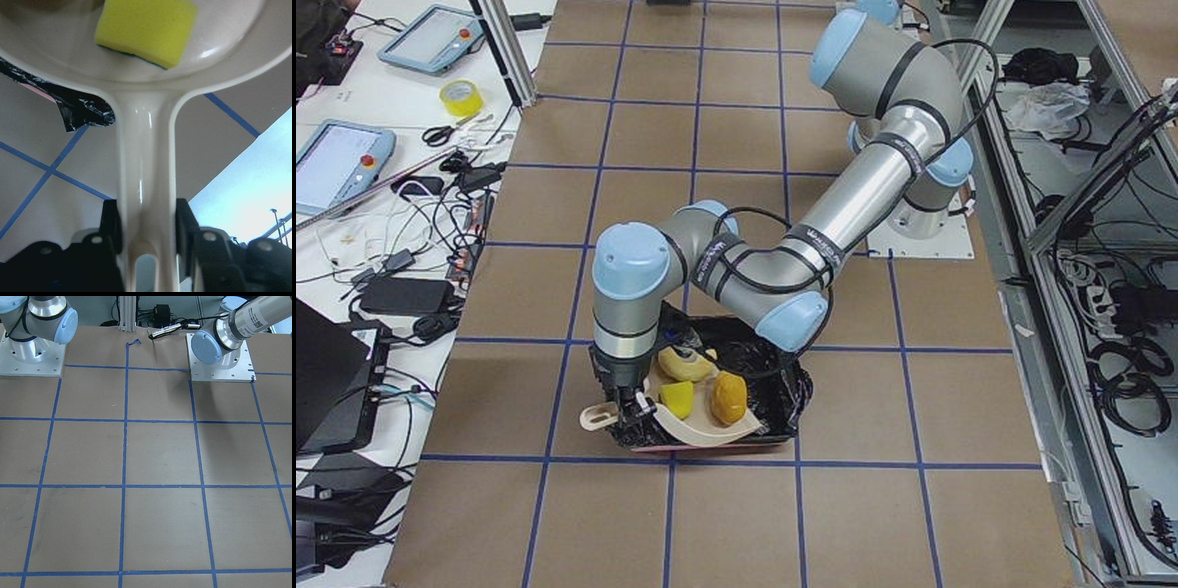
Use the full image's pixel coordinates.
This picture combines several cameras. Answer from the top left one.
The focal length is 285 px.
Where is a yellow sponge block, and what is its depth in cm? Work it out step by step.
Pixel: (146, 30)
Opposite edges: (102, 9), (189, 38)
Size in pixels = √((189 - 102)² + (38 - 9)²) = 92 px
True size ≈ 5.7 cm
Distance from the camera = focal length × true size / size in pixels = 285 × 5.7 / 92 = 17.7 cm
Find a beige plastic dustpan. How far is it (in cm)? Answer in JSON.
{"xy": [145, 146], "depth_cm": 15.0}
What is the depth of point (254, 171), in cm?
148.0
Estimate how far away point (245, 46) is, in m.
0.19
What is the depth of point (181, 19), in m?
0.18
